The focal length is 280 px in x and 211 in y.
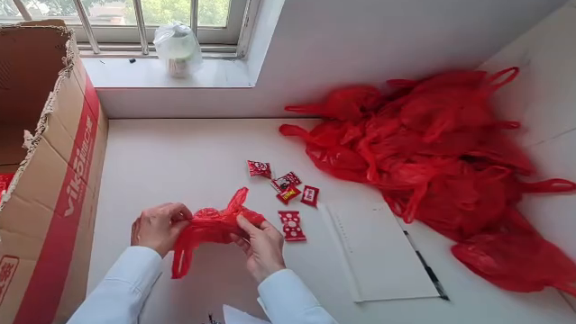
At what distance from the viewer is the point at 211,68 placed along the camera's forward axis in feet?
2.245

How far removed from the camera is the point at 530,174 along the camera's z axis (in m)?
0.820

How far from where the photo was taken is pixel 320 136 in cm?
75.0

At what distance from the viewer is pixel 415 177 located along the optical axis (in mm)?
774

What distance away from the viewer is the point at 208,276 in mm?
691

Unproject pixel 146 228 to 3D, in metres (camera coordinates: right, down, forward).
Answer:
(-0.198, 0.127, 0.403)

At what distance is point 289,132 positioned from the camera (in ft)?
2.645

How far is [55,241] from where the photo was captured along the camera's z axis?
1.156 ft

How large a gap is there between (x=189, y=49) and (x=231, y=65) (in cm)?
16.3

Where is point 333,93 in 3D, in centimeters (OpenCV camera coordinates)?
(11.5, -22.6, 74.0)

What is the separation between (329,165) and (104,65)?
65.6 centimetres

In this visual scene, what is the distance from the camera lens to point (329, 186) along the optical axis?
0.770 metres

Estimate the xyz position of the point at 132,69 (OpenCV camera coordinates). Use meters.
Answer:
(-0.380, -0.301, 0.607)

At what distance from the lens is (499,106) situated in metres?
0.734
